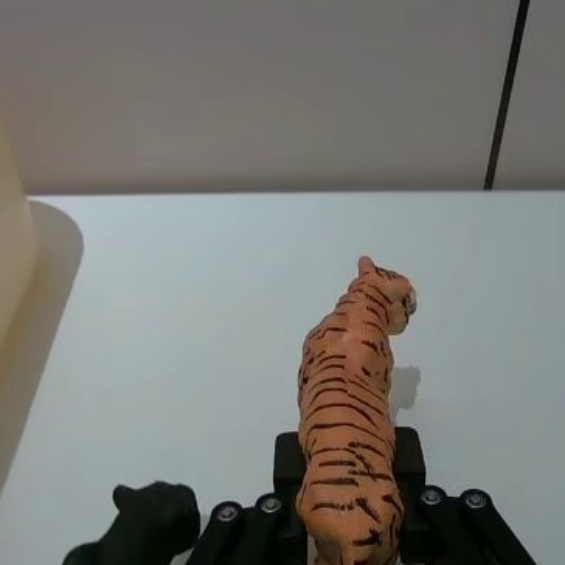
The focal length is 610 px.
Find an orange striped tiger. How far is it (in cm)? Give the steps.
Pixel: (350, 399)
Endpoints: (299, 414), (393, 420)
Size in pixels = sqrt((393 - 299)**2 + (420 - 414)**2) = 94 px
True size ~ 2.5 cm
Depth = focal length * true size / size in pixels = 610 * 2.5 / 94 = 16.2 cm
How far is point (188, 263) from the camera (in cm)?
27.3
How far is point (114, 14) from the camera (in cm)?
25.5
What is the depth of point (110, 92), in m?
0.280
